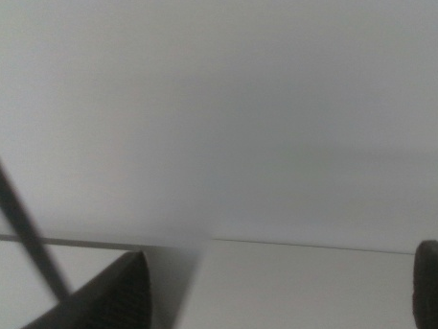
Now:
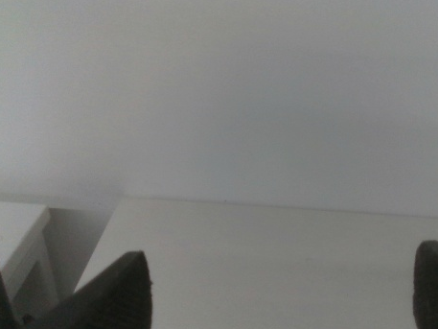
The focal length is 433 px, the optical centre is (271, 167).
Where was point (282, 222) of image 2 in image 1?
[375, 273]
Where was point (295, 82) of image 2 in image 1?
[386, 141]
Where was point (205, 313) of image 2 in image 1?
out of view
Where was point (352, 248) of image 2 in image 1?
out of view
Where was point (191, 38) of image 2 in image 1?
[270, 108]
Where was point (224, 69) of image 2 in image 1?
[307, 133]
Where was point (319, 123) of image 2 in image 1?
[414, 178]
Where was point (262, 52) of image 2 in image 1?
[347, 115]
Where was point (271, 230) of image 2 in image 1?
[365, 285]
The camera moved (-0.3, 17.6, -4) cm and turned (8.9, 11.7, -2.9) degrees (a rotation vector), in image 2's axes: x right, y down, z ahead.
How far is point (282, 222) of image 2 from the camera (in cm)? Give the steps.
Match in image 1: (375, 273)
Lens distortion: small
Without the rotation = (375, 273) rotated by (-8.9, -11.7, 2.9) degrees = (280, 347)
Disparity in y = 347 - 222 = 125 px
Pixels from centre = 347 - 167 = 180 px
Depth = (focal length * move down - pixels from centre * move ahead) / disparity = (433 * 17.6 - 180 * (-4)) / 125 = (7620.8 - (-720)) / 125 = 8340.8 / 125 = 66.7 cm
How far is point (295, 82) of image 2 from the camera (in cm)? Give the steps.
Match in image 1: (386, 141)
Lens distortion: small
Without the rotation = (386, 141) rotated by (-8.9, -11.7, 2.9) degrees = (295, 212)
Disparity in y = 212 - 82 = 130 px
Pixels from centre = 212 - 167 = 45 px
Depth = (focal length * move down - pixels from centre * move ahead) / disparity = (433 * 17.6 - 45 * (-4)) / 130 = (7620.8 - (-180)) / 130 = 7800.8 / 130 = 60.0 cm
